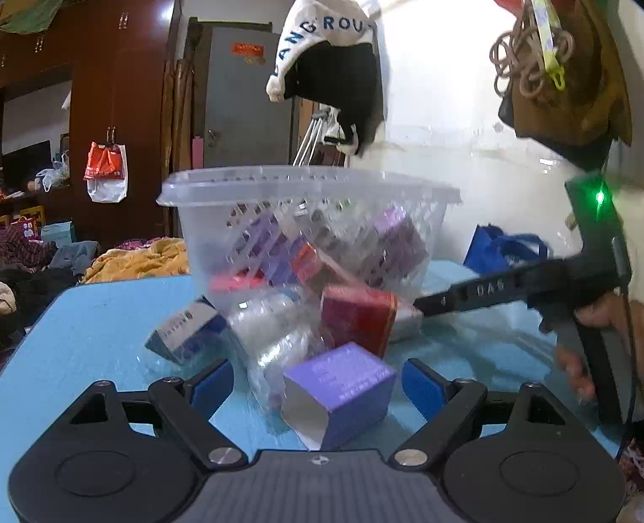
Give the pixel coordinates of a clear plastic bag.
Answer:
(270,329)

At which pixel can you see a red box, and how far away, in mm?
(357, 317), 202 mm

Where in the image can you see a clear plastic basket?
(308, 190)

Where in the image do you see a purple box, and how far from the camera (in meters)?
[342,392], 0.131 meters

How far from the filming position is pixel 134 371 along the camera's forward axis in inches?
7.75

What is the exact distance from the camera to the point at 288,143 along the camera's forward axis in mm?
2677

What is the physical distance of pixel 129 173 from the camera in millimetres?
1949

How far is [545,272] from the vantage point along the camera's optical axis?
0.168 metres

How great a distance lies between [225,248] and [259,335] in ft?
0.237

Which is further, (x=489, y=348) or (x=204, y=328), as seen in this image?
(x=489, y=348)

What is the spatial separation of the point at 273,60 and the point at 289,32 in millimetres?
1497

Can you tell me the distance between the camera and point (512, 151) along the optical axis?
0.700 metres

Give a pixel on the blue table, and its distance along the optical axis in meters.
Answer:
(89, 321), 0.252 meters

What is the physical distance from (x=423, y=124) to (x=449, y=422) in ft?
3.856

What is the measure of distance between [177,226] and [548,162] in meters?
2.464

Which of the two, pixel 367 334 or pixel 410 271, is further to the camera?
pixel 410 271

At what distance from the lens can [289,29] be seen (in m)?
1.076

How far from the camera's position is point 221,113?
92.08 inches

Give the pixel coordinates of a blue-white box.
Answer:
[187,329]

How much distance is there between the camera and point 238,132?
245.9 centimetres

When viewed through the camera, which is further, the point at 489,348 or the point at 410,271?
the point at 410,271

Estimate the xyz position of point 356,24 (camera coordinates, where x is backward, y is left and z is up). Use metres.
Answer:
(-1.189, -0.166, 1.151)

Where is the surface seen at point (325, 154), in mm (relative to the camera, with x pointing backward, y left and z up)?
(-1788, -21, 636)
